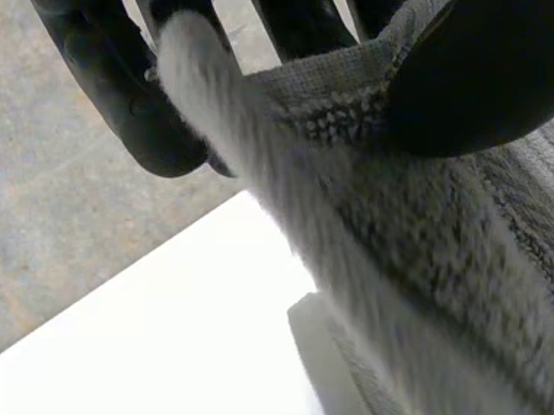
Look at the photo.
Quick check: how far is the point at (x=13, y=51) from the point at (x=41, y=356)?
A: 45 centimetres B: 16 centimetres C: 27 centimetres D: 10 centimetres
C
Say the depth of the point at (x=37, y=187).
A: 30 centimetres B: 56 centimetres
B
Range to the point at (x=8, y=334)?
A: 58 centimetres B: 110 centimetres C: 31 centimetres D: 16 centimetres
A
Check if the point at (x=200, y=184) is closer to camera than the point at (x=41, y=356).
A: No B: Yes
A
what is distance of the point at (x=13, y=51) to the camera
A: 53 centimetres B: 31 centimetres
A
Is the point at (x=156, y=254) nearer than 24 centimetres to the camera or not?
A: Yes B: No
B
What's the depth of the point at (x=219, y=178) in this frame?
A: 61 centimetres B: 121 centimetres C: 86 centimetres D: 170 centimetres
A
